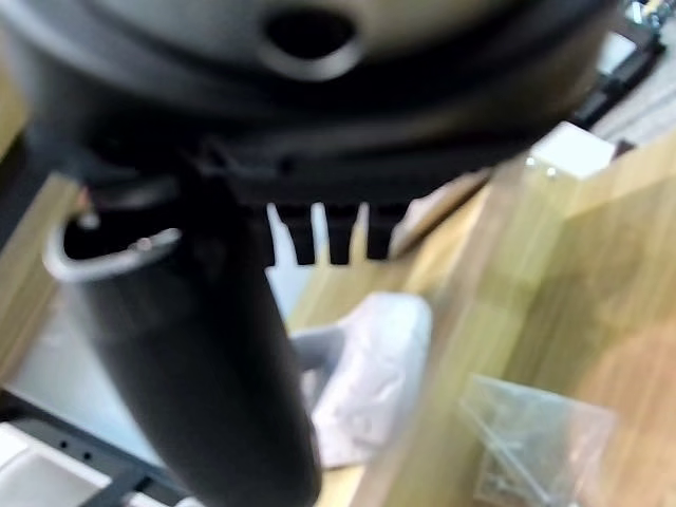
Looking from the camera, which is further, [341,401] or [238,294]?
[341,401]

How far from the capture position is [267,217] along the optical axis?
0.366 ft

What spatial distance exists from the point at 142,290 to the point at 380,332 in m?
0.116

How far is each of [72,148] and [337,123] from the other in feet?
0.136

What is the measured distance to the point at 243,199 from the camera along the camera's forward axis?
0.061 metres

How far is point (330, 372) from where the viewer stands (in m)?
0.183

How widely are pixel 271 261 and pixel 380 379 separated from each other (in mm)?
70

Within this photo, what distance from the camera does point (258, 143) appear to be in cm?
5.0

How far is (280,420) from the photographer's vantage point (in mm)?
70

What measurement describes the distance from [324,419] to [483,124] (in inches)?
5.17

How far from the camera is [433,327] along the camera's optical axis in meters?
0.157

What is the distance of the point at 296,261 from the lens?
0.499ft

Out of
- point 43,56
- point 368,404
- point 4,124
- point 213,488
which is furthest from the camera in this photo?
point 4,124

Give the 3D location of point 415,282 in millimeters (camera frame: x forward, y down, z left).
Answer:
(207, 12, -50)

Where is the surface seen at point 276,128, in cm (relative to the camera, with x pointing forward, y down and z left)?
(4.8, -2.0, 0.9)

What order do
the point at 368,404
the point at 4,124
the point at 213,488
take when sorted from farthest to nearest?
the point at 4,124
the point at 368,404
the point at 213,488

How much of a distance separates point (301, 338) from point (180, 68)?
17.2 cm

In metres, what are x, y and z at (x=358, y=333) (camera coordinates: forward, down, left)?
(0.156, 0.034, -0.010)

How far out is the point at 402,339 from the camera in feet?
0.474

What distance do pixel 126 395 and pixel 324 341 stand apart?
141 mm

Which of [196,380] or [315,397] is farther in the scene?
[315,397]

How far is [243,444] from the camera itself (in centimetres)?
6.6

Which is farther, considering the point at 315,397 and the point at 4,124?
the point at 4,124
